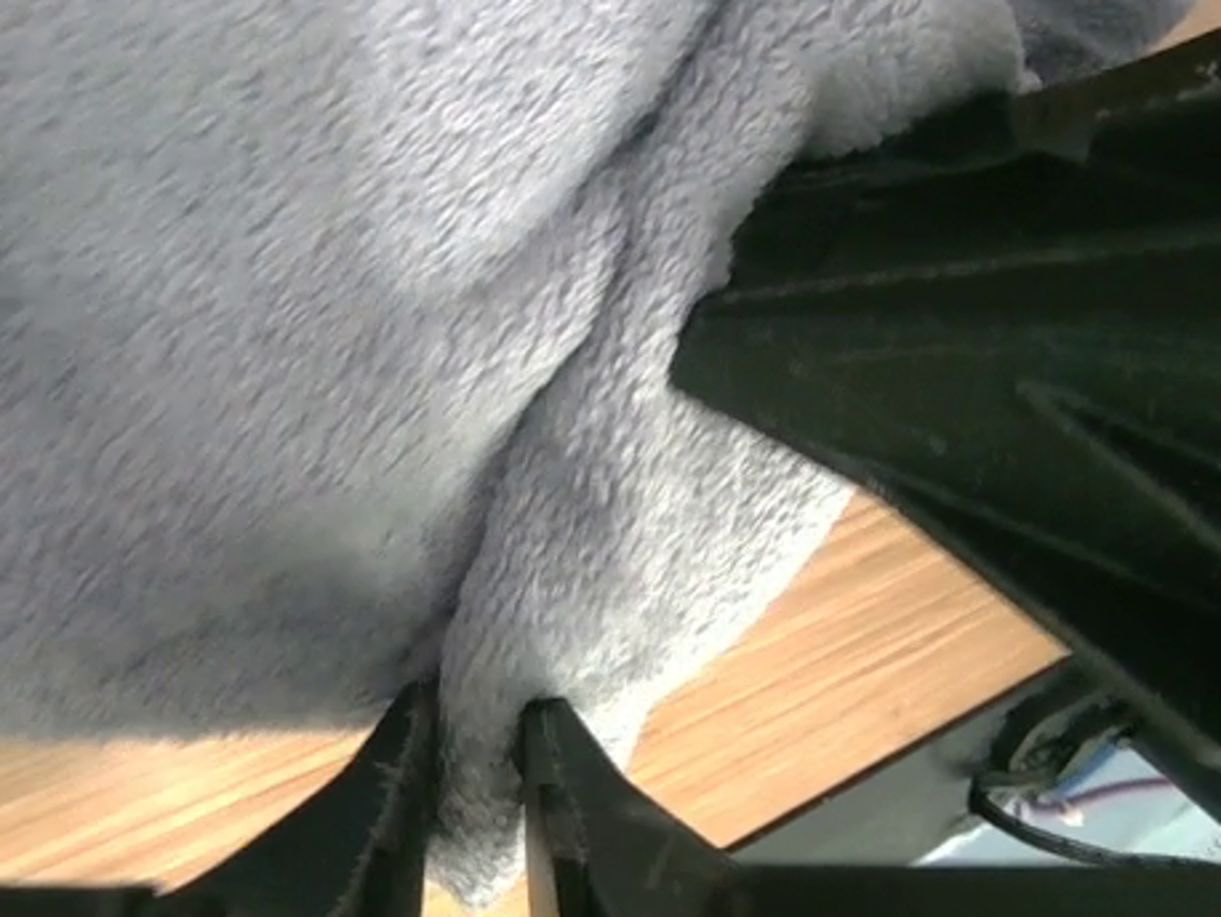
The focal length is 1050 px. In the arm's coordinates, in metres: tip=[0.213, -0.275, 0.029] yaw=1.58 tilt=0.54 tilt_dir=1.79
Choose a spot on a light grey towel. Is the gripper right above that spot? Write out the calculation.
Light grey towel: at (169, 315)
Going straight down, the gripper lands at: (482, 704)
Offset right in the picture: about -0.029 m
Offset up in the picture: about 0.066 m
Picture right, in the arm's axes = (cos(yaw), sin(yaw)) = (cos(1.58), sin(1.58)) = (-0.009, 1.000)
Picture up, in the arm's axes = (-sin(yaw), cos(yaw)) = (-1.000, -0.009)
Move = offset right * picture right + offset up * picture up = -0.029 * (-0.009, 1.000) + 0.066 * (-1.000, -0.009) = (-0.066, -0.030) m
Goal = tip + move = (0.213, -0.275) + (-0.066, -0.030) = (0.147, -0.305) m
Length of the move = sqrt((-0.066)^2 + (-0.030)^2) = 0.072 m
Lined up (within 0.02 m)? 0.072 >= 0.02, so no
